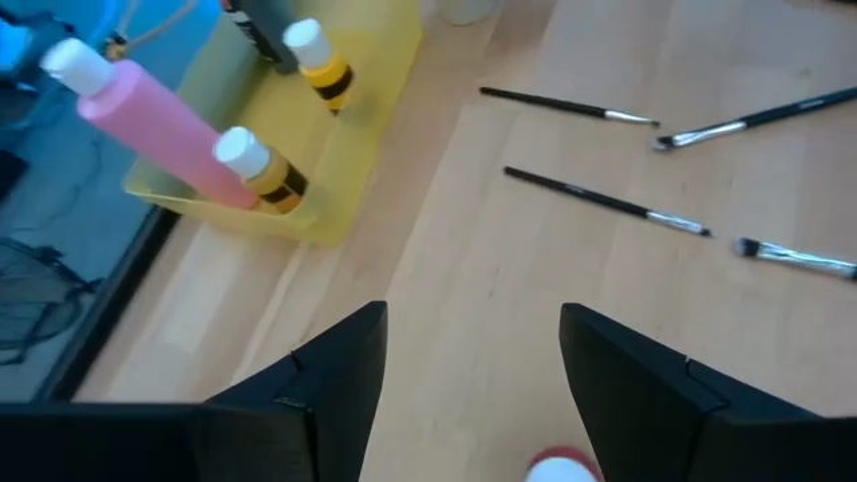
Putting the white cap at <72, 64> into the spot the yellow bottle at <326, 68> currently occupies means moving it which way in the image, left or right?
Right.
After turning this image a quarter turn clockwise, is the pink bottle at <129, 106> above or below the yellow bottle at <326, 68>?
Above.
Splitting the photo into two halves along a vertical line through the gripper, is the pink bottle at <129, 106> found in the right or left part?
Left.
